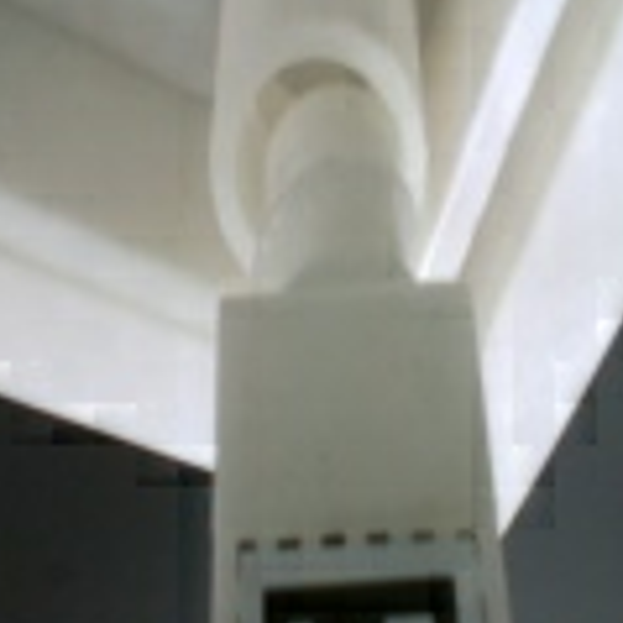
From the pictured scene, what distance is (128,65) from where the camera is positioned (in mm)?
149

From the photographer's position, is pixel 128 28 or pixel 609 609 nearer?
pixel 128 28

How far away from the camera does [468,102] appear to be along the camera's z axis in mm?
125

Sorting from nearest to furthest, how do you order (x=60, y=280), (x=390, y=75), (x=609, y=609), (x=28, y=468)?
(x=390, y=75) < (x=60, y=280) < (x=28, y=468) < (x=609, y=609)

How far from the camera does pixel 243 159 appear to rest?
0.103 metres

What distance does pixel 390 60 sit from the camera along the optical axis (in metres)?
0.108

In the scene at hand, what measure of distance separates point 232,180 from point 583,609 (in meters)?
0.156

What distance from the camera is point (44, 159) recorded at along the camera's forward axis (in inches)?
5.41

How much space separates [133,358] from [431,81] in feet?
0.190

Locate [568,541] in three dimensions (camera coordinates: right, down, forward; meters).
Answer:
(0.066, 0.033, 0.211)

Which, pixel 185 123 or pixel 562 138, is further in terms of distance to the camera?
pixel 185 123

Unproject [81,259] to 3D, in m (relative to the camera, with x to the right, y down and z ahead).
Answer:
(-0.038, -0.005, 0.136)

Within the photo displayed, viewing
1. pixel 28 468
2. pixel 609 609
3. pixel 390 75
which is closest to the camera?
pixel 390 75

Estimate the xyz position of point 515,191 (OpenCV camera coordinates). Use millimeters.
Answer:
(31, -10, 127)

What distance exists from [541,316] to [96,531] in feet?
0.407

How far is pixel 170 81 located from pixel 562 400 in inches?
3.02

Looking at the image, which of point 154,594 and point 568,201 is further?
point 154,594

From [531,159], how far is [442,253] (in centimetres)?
1.7

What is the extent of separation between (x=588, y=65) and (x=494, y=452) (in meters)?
0.048

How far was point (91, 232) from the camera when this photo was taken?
0.135 m

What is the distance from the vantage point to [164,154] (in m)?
0.145

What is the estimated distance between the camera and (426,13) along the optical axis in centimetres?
14.2

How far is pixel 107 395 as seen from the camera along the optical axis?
0.147m
